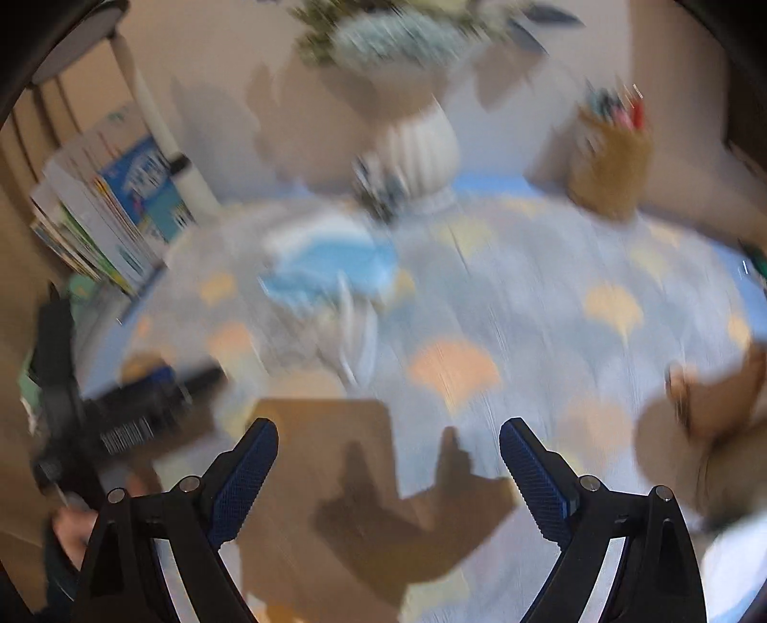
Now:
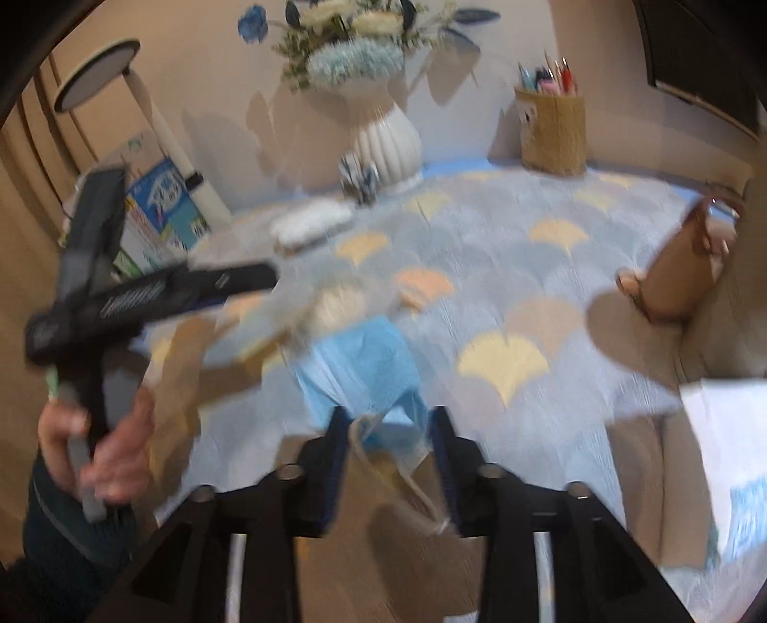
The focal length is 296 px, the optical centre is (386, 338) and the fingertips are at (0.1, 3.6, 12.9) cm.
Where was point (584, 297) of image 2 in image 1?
[637, 405]
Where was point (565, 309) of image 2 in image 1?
[617, 421]
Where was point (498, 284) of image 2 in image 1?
[550, 375]
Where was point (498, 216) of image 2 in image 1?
[549, 272]
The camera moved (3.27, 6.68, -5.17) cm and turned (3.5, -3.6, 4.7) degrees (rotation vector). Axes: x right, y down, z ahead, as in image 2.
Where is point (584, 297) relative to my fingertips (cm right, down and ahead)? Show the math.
In image 1: (637, 405)
Lens distortion: too large to triangulate
Depth by eye ≈ 18.0 cm
Right of the camera ≈ 14.5 cm
Down from the camera ≈ -3.1 cm
Offset = (right, down, depth) - fingertips = (14.5, -3.1, 18.0) - (0.1, 3.6, 12.9) = (14.4, -6.7, 5.1) cm
Between the fingers? no
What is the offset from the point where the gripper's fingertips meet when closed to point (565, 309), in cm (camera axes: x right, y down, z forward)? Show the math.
In image 1: (617, 421)
Lens distortion: too large to triangulate
Depth by eye ≈ 18.0 cm
Right of the camera ≈ 12.6 cm
Down from the camera ≈ -2.1 cm
Offset = (right, down, depth) - fingertips = (12.6, -2.1, 18.0) - (0.1, 3.6, 12.9) = (12.5, -5.7, 5.1) cm
Between the fingers? no
